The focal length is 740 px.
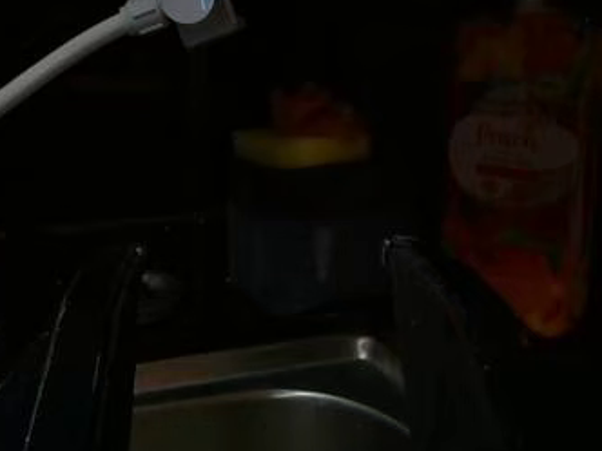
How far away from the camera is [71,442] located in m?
0.067

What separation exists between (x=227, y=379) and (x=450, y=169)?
198 millimetres

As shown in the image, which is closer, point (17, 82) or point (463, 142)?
point (17, 82)

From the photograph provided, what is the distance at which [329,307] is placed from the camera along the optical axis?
53.0 cm

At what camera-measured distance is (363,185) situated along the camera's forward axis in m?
0.514

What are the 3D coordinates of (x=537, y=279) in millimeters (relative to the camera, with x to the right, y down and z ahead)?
(144, 32, 475)

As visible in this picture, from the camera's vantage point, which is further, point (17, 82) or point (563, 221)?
point (563, 221)

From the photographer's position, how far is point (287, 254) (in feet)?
1.700

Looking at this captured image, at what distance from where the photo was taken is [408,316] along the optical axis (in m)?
0.102

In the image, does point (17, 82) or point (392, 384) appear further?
point (392, 384)

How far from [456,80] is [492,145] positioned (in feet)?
0.155

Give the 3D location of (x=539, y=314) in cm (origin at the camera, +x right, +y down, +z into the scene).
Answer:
(14.6, 5.4, 48.1)

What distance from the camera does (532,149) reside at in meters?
0.457

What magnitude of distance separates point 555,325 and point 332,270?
144 mm

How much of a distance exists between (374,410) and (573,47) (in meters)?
0.245

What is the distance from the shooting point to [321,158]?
0.496 m

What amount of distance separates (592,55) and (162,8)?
25.6 centimetres

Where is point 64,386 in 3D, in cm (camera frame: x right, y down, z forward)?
(-2.4, 1.6, 7.3)

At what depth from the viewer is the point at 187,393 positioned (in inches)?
18.19

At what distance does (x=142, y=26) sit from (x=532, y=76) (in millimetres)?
236

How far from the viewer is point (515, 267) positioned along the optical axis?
0.478 meters
